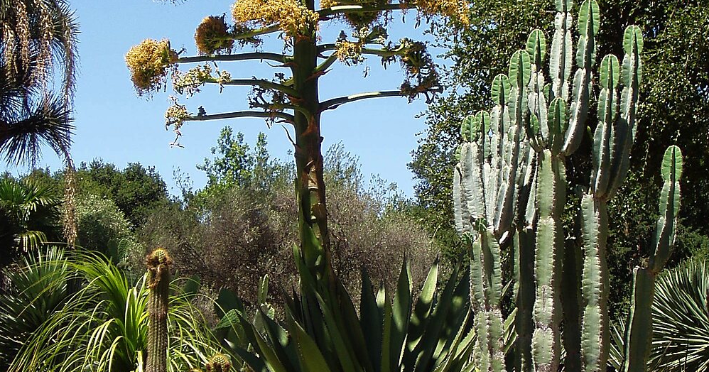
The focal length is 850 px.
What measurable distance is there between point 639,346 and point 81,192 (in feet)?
100

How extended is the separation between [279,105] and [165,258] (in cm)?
196

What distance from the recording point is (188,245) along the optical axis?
18610 millimetres

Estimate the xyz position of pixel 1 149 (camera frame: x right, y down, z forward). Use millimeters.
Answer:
(-6179, -640, 14894)

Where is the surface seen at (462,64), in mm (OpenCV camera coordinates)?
(1339, -1506, 10513)

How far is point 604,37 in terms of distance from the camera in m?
9.33

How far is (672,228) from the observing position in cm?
447

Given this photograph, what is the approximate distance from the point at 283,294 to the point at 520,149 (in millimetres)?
1757

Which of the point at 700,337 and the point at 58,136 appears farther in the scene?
the point at 58,136

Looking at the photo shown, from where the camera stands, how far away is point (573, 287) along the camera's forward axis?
15.8 ft

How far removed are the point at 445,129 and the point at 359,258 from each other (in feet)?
23.4

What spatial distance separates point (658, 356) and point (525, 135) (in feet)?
14.5

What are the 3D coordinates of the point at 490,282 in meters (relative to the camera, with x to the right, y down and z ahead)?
(0.74, 0.53, 4.56)

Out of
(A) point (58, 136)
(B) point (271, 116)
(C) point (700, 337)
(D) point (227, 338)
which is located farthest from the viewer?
(A) point (58, 136)

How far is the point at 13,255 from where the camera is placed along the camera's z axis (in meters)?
14.5

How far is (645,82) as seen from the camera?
846 centimetres

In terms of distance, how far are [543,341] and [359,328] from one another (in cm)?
146

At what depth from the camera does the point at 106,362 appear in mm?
5013

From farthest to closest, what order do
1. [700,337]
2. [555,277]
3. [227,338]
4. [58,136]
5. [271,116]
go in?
[58,136]
[700,337]
[227,338]
[271,116]
[555,277]

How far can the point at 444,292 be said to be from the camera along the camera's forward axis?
226 inches

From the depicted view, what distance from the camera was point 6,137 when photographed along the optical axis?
48.1 ft

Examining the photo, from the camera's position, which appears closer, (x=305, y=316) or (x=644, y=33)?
(x=305, y=316)

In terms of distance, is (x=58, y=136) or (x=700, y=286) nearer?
(x=700, y=286)
